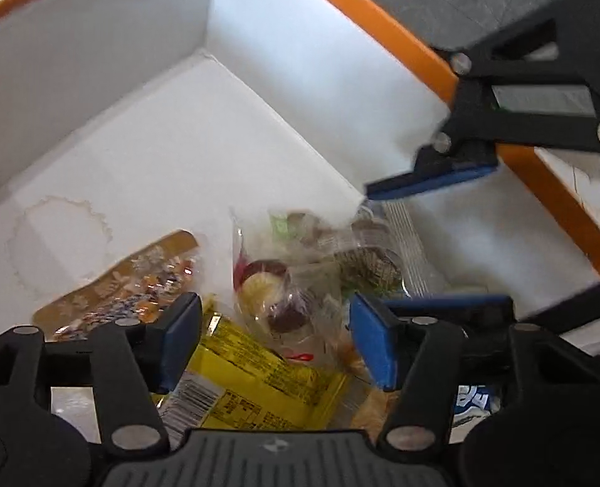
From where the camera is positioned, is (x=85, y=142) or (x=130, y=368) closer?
(x=130, y=368)

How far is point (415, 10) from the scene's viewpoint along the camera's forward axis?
955mm

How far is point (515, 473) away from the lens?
0.052 m

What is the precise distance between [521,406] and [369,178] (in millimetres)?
195

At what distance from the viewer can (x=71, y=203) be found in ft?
0.715

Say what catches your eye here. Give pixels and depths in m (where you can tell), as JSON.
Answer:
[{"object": "clear pack", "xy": [274, 293]}, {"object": "faint ring stain", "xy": [57, 229]}, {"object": "yellow packet", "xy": [261, 373], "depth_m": 0.178}, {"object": "gold-brown packet", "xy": [128, 293], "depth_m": 0.185}, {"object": "blue-and-white wrapper", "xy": [473, 399]}]

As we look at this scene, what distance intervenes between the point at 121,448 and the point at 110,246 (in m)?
0.174

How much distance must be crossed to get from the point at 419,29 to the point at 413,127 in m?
0.870

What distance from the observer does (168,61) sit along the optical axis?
0.823 feet

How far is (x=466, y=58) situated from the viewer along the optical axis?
13.4cm

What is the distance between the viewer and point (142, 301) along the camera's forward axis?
7.27 inches

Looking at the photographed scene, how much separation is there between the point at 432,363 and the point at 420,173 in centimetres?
8.5

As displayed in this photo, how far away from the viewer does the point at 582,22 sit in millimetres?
97

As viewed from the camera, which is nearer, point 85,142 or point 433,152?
point 433,152

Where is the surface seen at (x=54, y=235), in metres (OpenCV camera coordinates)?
(-0.122, -0.002, 0.211)

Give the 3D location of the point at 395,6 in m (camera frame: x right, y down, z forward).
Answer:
(0.222, -0.527, 0.939)

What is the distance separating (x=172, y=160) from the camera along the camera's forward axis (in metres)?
0.240

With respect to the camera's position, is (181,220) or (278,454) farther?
(181,220)
